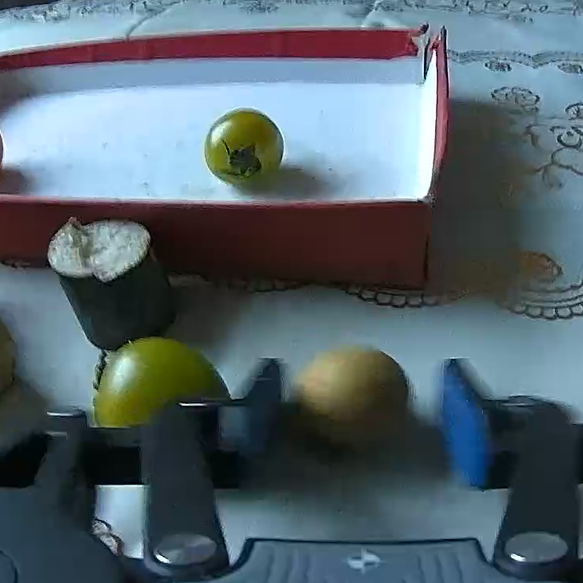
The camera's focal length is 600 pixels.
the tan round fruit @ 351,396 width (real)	2.5 cm
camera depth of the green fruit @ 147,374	13.4 cm
